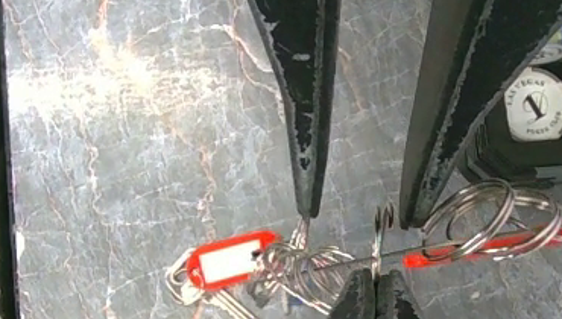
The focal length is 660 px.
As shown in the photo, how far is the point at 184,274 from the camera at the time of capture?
0.333 m

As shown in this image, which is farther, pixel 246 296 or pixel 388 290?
pixel 246 296

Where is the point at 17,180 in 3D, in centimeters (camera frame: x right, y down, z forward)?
(-12.5, 1.1, 34.1)

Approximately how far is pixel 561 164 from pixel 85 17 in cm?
24.4

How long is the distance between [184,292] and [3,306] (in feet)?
0.275

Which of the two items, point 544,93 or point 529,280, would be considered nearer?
point 544,93

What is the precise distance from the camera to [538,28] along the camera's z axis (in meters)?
0.101

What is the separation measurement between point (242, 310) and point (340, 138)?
0.101 m

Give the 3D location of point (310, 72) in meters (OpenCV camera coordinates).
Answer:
(0.006, -0.015, 0.116)

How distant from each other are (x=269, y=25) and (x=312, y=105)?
0.019 meters

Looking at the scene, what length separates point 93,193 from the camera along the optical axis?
1.113 ft

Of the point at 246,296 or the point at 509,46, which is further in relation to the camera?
the point at 246,296

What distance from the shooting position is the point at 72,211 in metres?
0.338

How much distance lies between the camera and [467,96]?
4.52 inches

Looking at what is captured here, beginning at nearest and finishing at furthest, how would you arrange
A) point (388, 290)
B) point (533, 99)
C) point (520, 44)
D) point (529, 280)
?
point (520, 44), point (388, 290), point (533, 99), point (529, 280)

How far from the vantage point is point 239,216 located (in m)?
0.337

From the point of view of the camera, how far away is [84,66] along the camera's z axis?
1.146 feet

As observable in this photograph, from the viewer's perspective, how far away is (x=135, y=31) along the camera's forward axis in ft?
1.154

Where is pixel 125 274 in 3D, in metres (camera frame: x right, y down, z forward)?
(-0.075, 0.057, 0.333)

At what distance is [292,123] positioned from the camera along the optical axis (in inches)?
5.04

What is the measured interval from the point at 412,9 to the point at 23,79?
0.200 m

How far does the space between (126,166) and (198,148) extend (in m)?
0.036

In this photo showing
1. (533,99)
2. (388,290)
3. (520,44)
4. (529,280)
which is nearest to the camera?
(520,44)
